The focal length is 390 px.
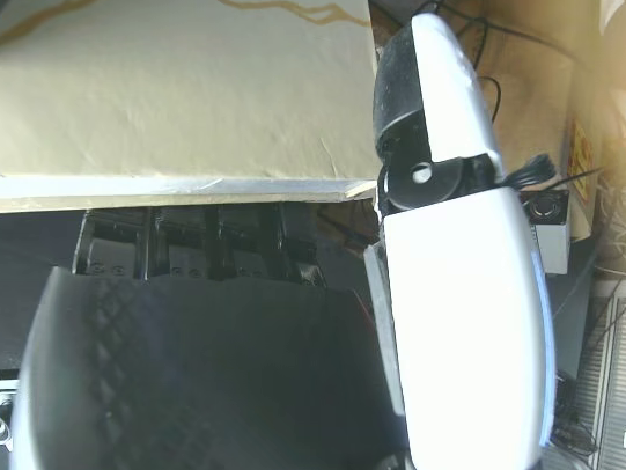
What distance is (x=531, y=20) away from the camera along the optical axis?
1.974ft

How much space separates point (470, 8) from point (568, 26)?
17.8 cm

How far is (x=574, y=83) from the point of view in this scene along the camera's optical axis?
550 millimetres

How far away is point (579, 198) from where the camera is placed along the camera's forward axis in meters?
0.553

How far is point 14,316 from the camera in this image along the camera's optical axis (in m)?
0.517

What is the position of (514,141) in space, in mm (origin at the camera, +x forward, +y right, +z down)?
(561, 288, -133)

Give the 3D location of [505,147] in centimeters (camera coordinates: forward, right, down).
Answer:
(56.5, 27.6, -12.5)

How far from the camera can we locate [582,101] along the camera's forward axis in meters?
0.556

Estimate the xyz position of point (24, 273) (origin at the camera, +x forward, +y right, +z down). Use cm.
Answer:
(53.1, -40.7, 5.4)

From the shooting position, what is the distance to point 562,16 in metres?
0.576

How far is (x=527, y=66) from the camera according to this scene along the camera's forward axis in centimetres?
58.6

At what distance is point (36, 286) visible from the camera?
1.770ft

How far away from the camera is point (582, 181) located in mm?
549
